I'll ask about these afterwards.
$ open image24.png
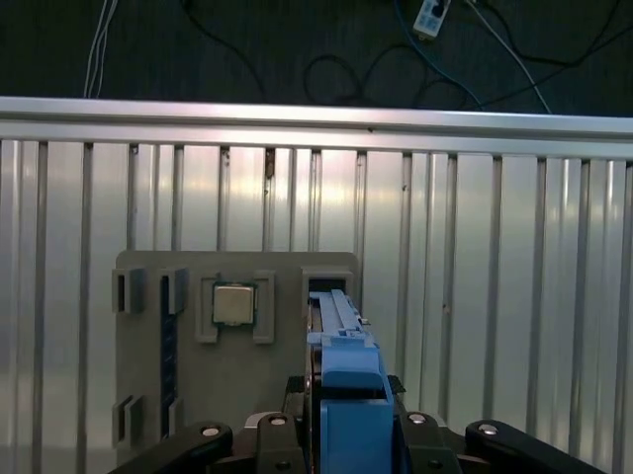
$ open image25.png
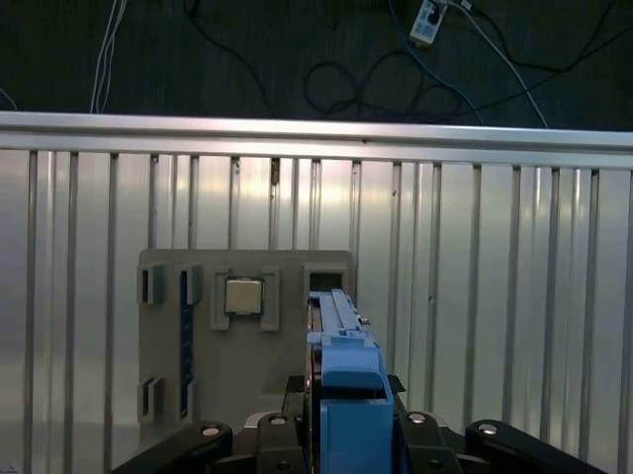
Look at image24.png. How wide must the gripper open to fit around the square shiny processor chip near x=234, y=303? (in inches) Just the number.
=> 1.3
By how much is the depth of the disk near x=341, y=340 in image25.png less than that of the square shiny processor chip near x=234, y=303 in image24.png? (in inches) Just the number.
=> 7.3
